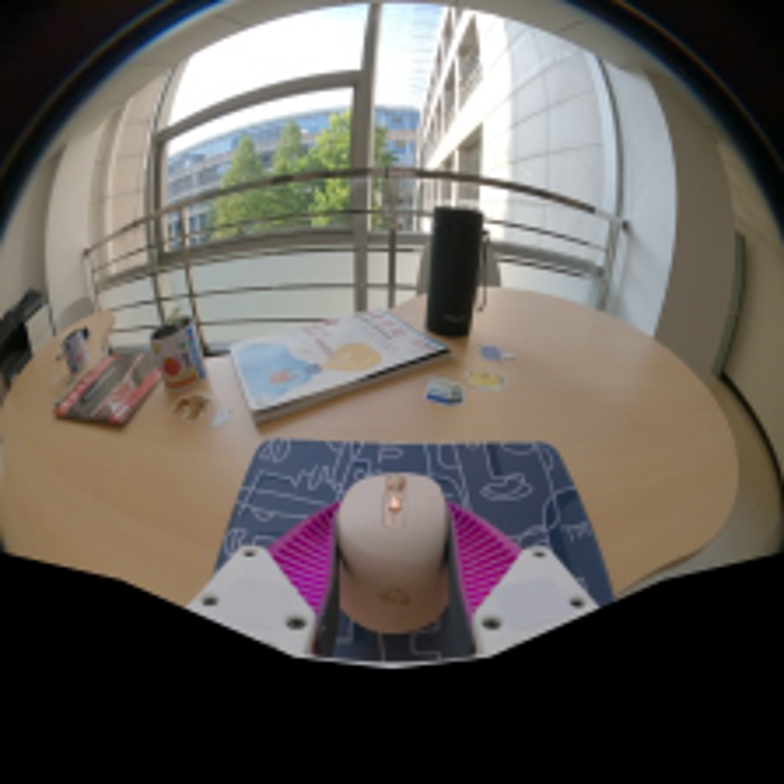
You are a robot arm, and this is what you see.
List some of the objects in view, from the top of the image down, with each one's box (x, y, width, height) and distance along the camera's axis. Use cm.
1. black cylindrical speaker: [427, 206, 56, 130], 41.8 cm
2. small colorful sticker: [466, 371, 38, 21], 39.5 cm
3. dark blue mouse pad: [217, 438, 395, 224], 24.7 cm

